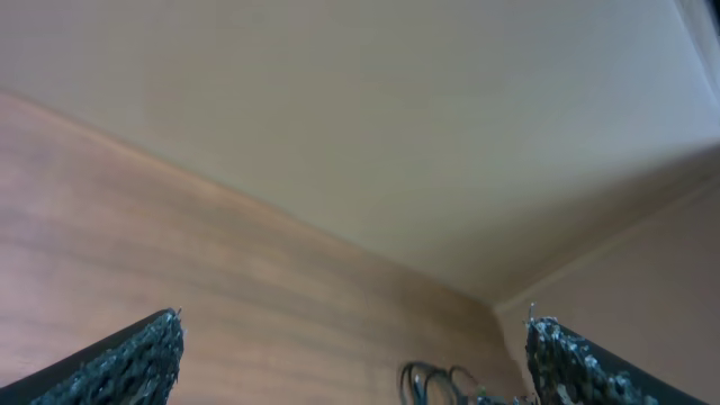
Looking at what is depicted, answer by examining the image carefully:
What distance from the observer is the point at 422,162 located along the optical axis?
0.73 metres

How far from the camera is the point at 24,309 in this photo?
0.39m

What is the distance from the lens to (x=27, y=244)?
16.98 inches

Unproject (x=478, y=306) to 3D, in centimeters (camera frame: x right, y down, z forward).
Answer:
(35.0, 30.5, 107.9)

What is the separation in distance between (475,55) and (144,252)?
1.941 ft

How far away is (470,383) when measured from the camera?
0.82 meters

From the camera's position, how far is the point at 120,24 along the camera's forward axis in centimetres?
49.9

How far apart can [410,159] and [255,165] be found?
0.30 meters

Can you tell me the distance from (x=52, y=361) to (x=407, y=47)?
0.60 metres

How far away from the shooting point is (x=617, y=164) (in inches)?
31.62

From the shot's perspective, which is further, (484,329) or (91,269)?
(484,329)

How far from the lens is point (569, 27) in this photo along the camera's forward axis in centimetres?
58.3

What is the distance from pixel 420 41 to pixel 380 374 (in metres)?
0.57

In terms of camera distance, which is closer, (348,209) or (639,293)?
(348,209)

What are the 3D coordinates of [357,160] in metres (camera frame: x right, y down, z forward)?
(-0.007, -0.084, 0.707)

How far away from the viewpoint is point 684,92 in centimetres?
69.5

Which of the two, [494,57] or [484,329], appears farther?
[484,329]

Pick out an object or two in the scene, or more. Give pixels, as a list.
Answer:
- cables (433, 376)
